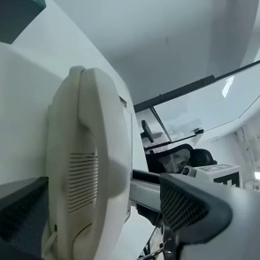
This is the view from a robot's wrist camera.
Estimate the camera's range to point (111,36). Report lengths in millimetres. Roughly 523 mm.
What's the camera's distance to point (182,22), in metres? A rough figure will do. Point (182,22) sits about 0.52 m away.
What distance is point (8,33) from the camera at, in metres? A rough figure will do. The depth is 0.09 m.
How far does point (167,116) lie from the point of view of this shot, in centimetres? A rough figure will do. Looks like 81 cm.
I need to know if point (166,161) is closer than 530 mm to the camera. no
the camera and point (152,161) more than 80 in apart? no
